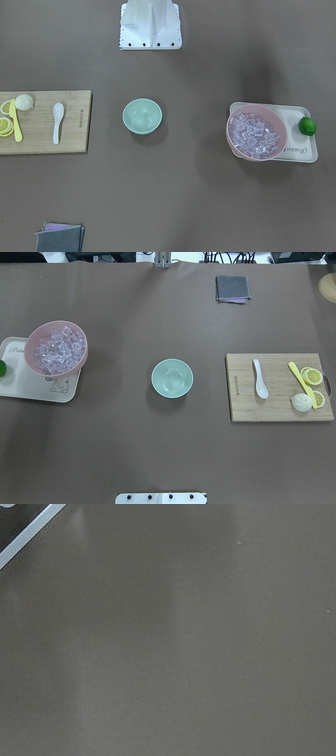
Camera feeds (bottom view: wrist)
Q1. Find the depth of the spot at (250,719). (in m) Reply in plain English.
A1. The spot at (250,719) lies at roughly 0.364 m from the camera.

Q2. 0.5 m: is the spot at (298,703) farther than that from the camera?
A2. no

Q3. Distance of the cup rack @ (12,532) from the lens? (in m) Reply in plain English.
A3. Looking through the camera, the cup rack @ (12,532) is about 0.417 m away.

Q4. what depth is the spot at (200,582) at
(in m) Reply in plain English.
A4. The spot at (200,582) lies at roughly 0.383 m from the camera.

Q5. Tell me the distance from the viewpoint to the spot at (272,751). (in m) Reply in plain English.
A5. The spot at (272,751) is at a depth of 0.359 m.

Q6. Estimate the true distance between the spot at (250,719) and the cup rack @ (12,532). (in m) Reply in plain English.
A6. The estimated distance from the cup rack @ (12,532) to the spot at (250,719) is 0.224 m.

